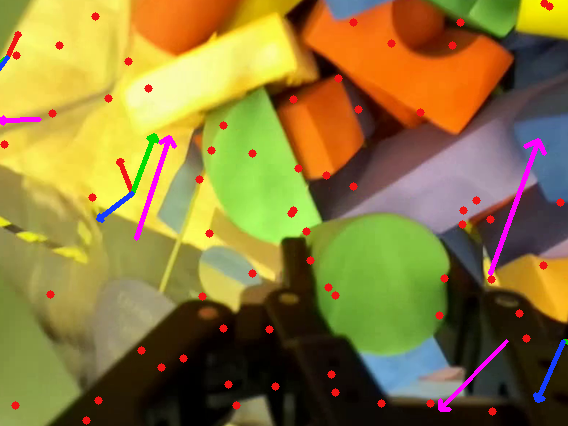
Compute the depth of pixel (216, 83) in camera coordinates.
20.8 centimetres.
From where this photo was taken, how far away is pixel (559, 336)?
12.2 centimetres.
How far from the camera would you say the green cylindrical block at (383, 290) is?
14.2 centimetres.
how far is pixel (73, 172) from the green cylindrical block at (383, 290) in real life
35.5 centimetres.
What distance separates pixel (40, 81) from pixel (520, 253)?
33.8 centimetres.
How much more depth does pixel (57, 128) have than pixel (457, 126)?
19.0 centimetres.
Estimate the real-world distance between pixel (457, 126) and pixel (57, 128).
31.2 centimetres.
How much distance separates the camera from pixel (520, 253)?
25.6 centimetres.
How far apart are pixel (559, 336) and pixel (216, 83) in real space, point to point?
14.6 centimetres.
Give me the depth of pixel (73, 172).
43.1 centimetres.
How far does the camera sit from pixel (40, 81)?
38.5 centimetres.
